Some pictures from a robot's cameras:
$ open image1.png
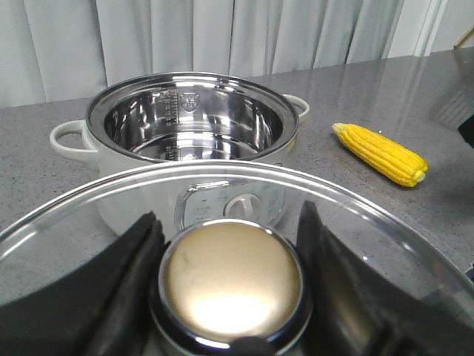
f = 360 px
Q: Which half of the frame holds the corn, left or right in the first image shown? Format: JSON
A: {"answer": "right"}
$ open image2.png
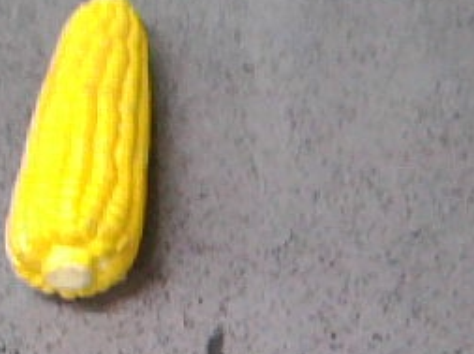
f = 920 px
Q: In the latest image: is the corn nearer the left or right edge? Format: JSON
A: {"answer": "left"}
